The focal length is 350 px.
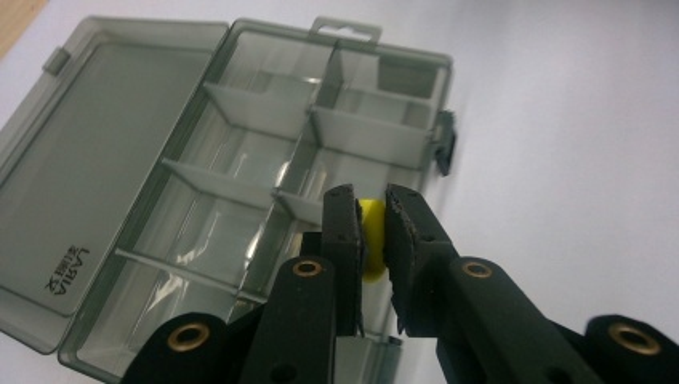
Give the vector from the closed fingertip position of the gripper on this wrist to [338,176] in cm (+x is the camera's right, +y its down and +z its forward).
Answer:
(-1.0, -1.7, 9.6)

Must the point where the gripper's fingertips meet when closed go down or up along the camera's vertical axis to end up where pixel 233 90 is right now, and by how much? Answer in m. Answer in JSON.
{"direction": "up", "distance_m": 0.062}

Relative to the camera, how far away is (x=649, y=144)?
0.674 feet

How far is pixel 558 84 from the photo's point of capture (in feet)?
0.735

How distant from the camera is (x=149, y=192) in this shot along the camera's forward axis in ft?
0.580

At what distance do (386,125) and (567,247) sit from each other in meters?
0.120

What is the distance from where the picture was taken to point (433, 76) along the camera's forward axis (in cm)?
19.6

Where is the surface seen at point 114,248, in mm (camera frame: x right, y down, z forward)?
(-107, 27, 164)

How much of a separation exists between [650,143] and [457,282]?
220 millimetres

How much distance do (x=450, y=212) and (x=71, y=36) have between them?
0.296 metres

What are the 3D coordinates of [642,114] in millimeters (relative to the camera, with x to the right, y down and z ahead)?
(187, -48, 213)

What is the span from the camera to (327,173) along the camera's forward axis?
21.0cm

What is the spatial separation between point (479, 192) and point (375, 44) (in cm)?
10.4

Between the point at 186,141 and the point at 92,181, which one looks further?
the point at 92,181

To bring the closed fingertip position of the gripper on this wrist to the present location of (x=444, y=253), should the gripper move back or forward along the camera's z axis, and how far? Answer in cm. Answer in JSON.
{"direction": "back", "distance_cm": 4.0}

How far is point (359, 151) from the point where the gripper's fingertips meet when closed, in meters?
0.098

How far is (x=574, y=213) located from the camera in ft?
0.637

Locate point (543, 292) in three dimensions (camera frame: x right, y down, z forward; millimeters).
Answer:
(107, 52, 181)

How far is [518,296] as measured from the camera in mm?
62

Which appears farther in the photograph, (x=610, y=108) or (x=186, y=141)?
(x=610, y=108)

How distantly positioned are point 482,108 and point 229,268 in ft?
0.599

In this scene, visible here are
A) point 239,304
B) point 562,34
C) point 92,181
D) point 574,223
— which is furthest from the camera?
point 562,34

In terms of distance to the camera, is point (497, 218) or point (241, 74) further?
point (241, 74)

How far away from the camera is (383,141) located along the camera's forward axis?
0.187 metres

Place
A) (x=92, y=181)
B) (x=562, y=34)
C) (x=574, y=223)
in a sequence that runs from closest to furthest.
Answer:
(x=574, y=223) → (x=92, y=181) → (x=562, y=34)

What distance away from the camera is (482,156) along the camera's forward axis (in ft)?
0.688

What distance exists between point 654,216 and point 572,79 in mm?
96
